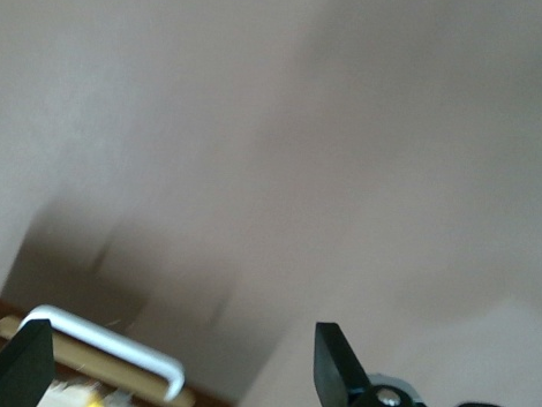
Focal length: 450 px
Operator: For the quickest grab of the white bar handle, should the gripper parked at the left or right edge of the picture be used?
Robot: left
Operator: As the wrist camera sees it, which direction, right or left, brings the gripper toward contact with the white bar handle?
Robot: left
